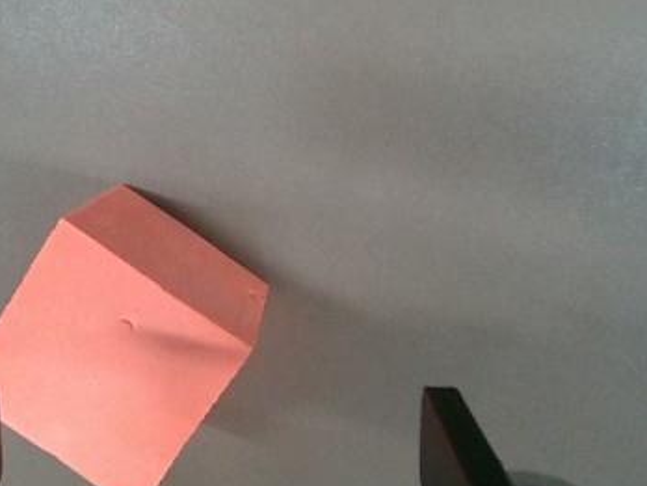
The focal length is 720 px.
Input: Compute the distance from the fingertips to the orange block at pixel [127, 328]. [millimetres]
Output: Close to 40 mm.
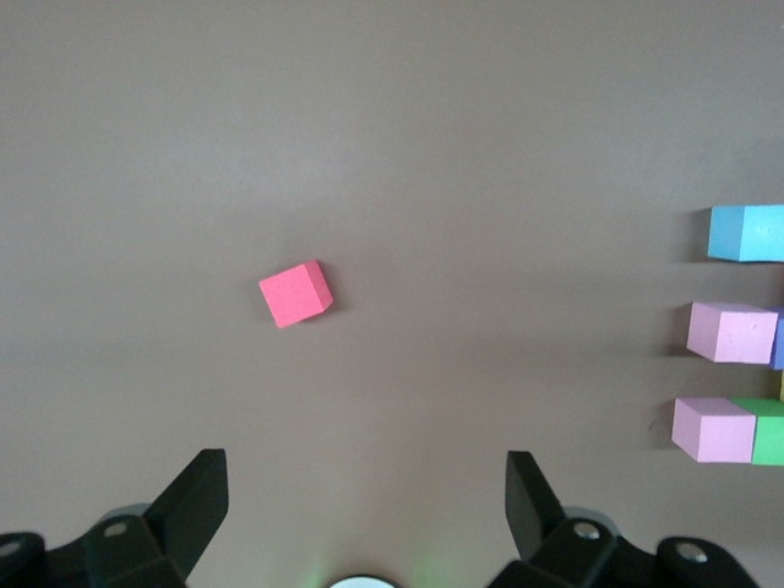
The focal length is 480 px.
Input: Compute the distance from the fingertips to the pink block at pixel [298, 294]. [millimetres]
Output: Close to 415 mm.
